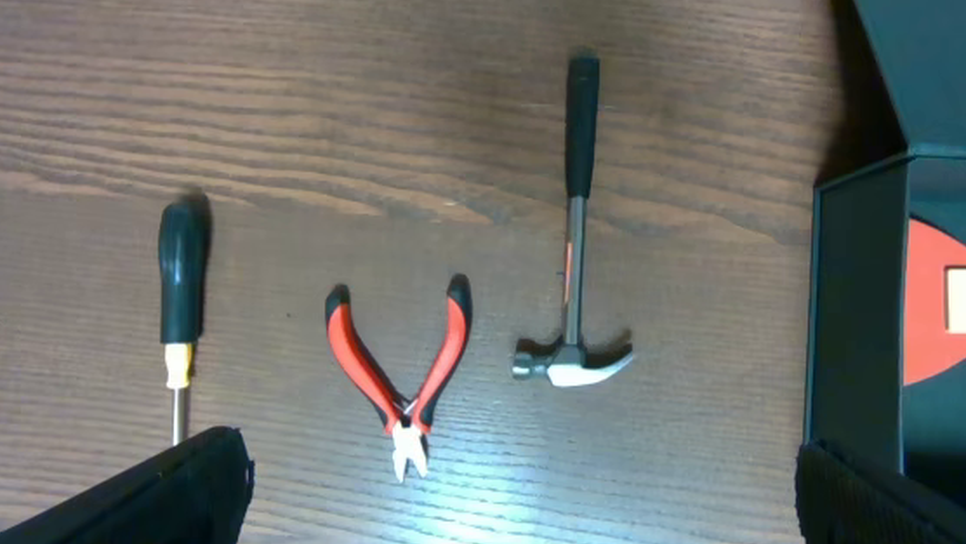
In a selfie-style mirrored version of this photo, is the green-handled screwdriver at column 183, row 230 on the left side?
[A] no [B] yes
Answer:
A
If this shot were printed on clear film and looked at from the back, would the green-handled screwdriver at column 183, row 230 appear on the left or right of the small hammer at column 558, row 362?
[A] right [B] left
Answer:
A
